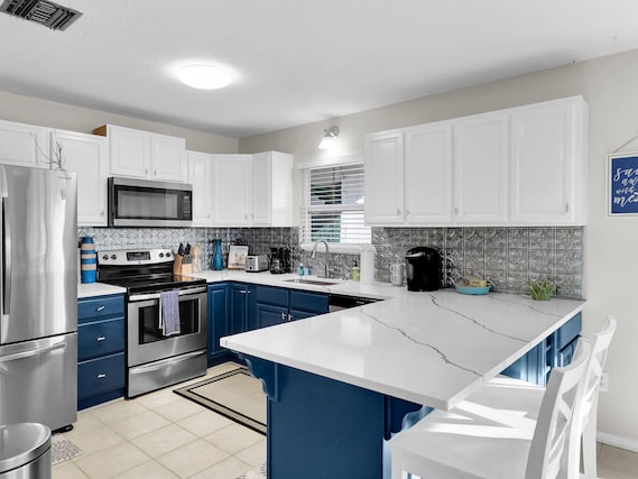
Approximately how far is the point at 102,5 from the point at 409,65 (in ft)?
6.17

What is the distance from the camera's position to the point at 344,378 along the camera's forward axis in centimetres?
140

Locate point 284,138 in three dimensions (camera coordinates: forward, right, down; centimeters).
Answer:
(471, -38, -110)

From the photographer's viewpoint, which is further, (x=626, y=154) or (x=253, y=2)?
(x=626, y=154)

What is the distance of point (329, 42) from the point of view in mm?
2568

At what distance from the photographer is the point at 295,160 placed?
4615 millimetres

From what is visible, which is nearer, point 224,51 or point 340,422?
point 340,422

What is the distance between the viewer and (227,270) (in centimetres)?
478

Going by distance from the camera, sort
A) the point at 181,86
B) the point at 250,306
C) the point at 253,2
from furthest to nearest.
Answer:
the point at 250,306 → the point at 181,86 → the point at 253,2

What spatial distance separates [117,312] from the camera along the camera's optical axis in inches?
131

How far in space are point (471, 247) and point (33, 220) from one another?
3.04 m

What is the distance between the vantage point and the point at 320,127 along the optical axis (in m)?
4.37

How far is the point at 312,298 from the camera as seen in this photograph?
356cm

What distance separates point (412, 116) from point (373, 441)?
286cm

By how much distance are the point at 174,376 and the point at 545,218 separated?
312 centimetres

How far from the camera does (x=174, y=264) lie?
14.5 feet

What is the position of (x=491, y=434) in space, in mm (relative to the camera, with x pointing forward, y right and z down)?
(1505, 591, 669)

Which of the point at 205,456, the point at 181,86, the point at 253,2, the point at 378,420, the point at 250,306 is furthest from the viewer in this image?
the point at 250,306

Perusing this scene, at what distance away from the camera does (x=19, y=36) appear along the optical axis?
242 cm

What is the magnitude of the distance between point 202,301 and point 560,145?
9.97ft

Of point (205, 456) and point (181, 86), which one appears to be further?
point (181, 86)

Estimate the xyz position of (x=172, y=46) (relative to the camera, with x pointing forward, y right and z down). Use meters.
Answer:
(2.59, -0.89, -1.17)

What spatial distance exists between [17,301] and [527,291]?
3353mm
